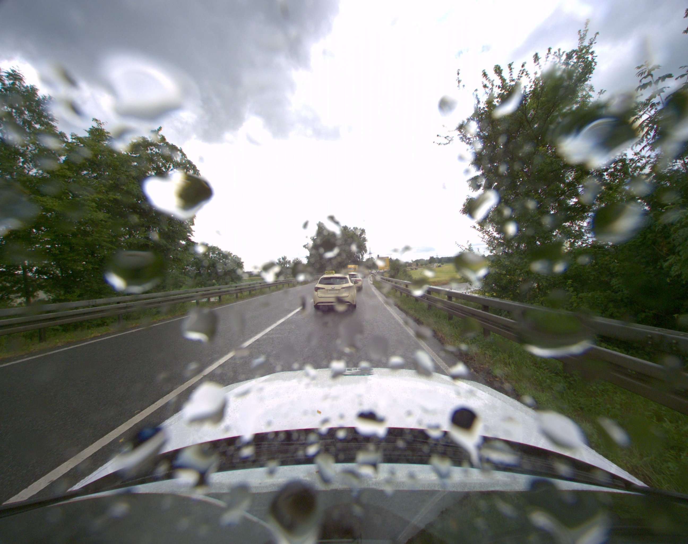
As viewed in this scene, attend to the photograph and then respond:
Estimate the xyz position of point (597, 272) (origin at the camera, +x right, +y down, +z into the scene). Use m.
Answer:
(5.51, 0.05, 5.71)

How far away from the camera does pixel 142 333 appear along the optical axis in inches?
265

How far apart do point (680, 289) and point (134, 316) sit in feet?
51.3

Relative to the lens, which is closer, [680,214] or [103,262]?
[680,214]

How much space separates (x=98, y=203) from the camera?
970cm

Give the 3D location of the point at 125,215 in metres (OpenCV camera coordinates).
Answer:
(-10.07, -2.46, 11.64)

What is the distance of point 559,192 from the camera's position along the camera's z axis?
27.1 ft

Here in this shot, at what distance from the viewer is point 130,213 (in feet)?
39.7

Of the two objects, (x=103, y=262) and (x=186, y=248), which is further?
(x=186, y=248)

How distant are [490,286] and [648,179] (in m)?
4.14

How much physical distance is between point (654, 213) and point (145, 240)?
1512cm

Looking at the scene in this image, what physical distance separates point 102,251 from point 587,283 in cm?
1560

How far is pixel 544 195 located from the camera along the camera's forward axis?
7.67 meters

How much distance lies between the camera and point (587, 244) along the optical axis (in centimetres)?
583

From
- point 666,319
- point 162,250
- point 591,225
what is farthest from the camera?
point 162,250

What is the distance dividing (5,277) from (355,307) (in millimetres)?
15812

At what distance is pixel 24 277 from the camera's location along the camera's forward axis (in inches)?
447

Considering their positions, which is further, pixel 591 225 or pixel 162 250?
pixel 162 250

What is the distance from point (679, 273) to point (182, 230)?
1571 cm

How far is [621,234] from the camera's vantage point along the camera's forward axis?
17.4ft

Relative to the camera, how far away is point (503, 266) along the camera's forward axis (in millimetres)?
7991

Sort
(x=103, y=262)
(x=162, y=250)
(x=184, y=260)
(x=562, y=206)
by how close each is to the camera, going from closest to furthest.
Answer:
1. (x=562, y=206)
2. (x=103, y=262)
3. (x=162, y=250)
4. (x=184, y=260)

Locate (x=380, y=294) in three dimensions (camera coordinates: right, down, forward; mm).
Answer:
(2075, 1563, 16901)
